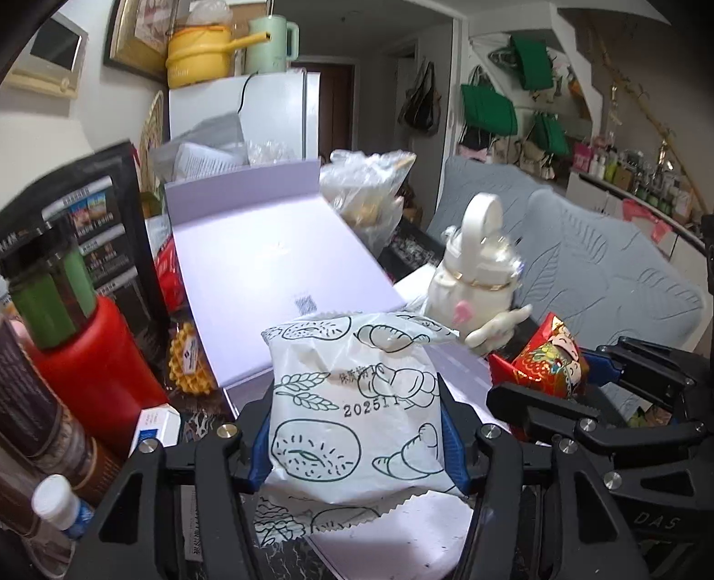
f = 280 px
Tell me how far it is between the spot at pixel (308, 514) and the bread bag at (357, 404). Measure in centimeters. 4.1 centimeters
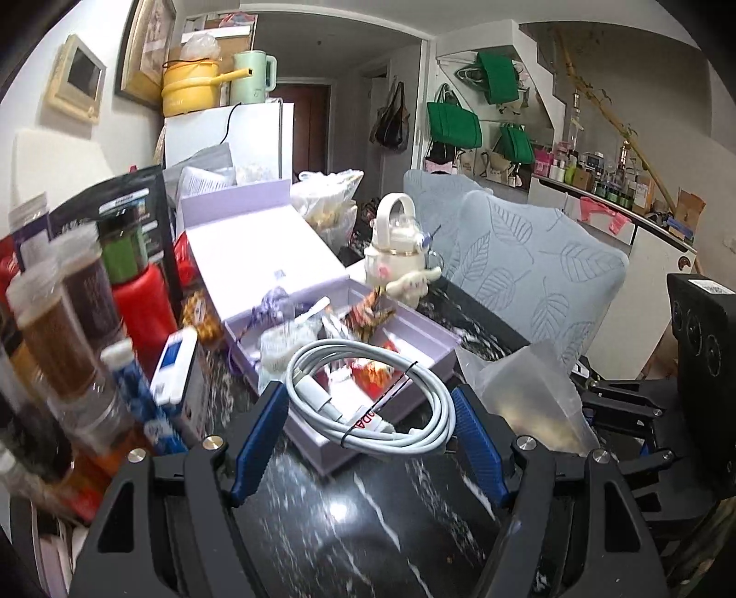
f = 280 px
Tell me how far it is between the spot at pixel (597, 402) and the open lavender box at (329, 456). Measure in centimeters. 22.0 centimeters
